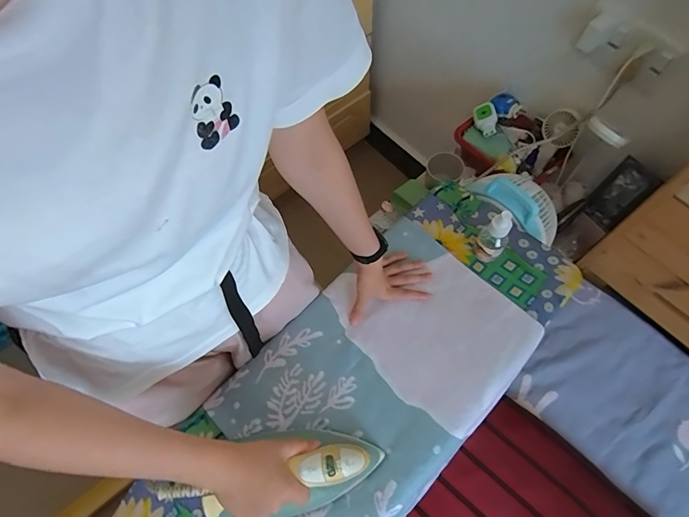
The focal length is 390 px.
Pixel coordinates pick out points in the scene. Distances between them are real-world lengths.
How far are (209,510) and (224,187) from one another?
1.219 ft

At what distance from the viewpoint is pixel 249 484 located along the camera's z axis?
40.4 cm

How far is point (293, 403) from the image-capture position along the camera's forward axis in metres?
0.583

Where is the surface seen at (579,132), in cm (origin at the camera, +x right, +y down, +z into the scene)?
(50.6, -26.9, 84.4)

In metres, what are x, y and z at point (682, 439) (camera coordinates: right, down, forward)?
(0.642, 0.345, 0.719)

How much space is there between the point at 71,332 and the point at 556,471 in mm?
757

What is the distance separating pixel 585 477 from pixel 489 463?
16.8 cm

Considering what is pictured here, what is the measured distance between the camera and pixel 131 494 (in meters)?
0.537

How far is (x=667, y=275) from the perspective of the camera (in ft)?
2.358

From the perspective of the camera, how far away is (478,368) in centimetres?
59.0

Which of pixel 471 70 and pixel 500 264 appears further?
pixel 471 70

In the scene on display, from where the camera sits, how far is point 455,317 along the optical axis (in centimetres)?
62.3

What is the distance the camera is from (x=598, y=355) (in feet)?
2.582

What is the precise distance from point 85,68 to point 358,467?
1.482ft

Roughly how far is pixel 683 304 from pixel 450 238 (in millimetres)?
464

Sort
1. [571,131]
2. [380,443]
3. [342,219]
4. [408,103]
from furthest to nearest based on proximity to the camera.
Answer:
1. [408,103]
2. [571,131]
3. [380,443]
4. [342,219]

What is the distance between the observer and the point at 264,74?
28.5 cm

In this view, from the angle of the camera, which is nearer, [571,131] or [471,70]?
[571,131]

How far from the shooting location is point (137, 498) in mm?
534

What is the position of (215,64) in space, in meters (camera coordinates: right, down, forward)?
(-0.080, -0.120, 0.247)

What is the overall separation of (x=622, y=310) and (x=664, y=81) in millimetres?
434

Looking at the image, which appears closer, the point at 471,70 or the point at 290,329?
the point at 290,329

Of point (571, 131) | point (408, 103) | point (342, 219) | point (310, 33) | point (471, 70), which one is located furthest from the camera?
point (408, 103)
